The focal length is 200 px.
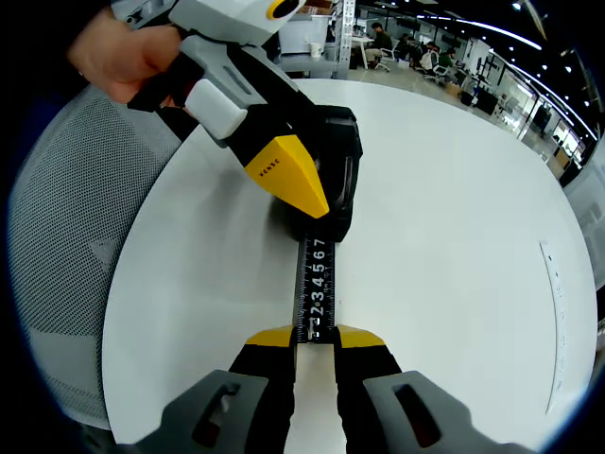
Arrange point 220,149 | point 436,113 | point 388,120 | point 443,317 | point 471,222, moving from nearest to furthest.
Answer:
point 443,317, point 471,222, point 220,149, point 388,120, point 436,113

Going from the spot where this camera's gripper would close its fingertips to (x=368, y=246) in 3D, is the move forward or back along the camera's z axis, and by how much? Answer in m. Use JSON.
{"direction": "forward", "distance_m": 0.030}

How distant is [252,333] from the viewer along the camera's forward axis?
122 mm

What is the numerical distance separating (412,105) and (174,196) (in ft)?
1.481

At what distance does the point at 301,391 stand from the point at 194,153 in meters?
0.292

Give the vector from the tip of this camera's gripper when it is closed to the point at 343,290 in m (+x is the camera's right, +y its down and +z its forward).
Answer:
(0.020, -0.020, 0.012)

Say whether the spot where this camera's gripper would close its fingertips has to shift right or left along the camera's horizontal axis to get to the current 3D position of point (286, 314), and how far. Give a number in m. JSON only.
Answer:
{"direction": "left", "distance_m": 0.020}

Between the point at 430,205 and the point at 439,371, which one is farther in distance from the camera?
the point at 430,205

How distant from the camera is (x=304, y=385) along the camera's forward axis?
0.103 metres

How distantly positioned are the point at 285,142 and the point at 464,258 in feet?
0.590

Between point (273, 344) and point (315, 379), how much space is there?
5.2cm

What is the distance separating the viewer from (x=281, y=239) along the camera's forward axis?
0.159m

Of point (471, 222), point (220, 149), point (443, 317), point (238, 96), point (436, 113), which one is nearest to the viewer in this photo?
point (238, 96)

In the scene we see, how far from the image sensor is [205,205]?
180 mm

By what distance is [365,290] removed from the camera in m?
0.137

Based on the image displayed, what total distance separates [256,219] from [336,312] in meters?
0.100

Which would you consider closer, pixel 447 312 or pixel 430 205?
pixel 447 312

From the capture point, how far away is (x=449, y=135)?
0.860 feet

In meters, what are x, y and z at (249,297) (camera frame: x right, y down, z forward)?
(-0.044, 0.047, 0.135)

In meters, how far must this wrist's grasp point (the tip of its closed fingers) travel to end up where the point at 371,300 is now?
0.042

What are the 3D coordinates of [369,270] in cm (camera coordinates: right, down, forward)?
(4.4, 2.9, 14.5)

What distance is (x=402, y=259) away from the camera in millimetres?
149

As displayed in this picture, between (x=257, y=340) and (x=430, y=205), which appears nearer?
(x=257, y=340)

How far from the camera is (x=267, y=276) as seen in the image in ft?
0.472

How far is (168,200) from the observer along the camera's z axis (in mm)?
187

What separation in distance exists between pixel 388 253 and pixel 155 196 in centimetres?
26.3

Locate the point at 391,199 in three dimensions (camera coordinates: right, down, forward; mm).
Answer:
(79, -32, 181)
